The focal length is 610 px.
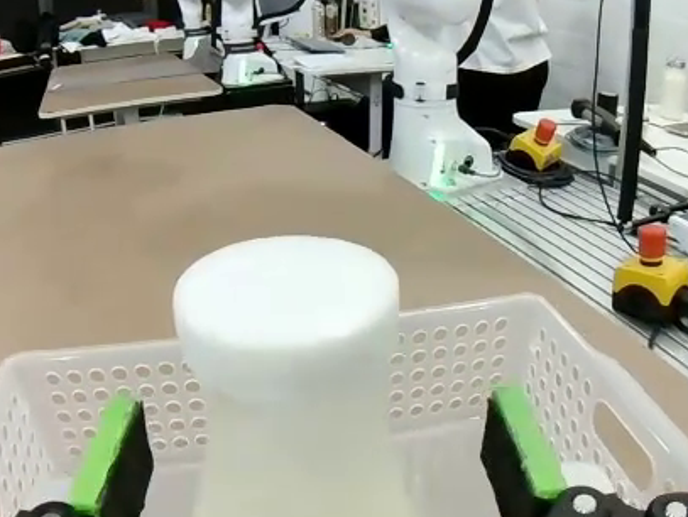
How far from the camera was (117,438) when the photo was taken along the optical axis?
0.388ft

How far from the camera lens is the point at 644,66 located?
0.722 meters

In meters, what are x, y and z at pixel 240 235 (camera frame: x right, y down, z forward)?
(-0.098, -0.022, 0.578)

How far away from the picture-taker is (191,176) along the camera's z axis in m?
0.746

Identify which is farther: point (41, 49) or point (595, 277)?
point (41, 49)

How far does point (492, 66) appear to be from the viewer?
1.864 metres

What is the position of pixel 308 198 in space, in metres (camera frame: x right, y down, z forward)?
(-0.039, -0.065, 0.665)

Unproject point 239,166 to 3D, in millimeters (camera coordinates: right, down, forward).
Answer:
(-136, -119, 780)

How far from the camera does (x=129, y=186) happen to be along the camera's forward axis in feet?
2.345

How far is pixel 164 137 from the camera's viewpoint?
936 mm

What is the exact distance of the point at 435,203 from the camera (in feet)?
2.114

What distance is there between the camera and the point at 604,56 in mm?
2941

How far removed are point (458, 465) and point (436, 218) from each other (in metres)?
0.332

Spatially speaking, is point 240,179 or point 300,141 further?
point 300,141

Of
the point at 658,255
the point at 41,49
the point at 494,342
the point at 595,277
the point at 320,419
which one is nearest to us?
the point at 320,419

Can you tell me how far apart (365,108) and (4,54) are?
8.900 ft

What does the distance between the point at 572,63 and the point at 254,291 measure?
3486 millimetres

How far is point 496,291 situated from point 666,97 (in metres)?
1.257

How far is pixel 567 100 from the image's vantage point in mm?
3268

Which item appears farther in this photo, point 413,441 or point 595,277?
point 595,277

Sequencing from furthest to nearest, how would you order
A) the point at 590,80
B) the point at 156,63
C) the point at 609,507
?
the point at 590,80, the point at 156,63, the point at 609,507

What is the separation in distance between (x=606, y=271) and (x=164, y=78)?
180.8cm

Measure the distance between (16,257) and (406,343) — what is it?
0.421m
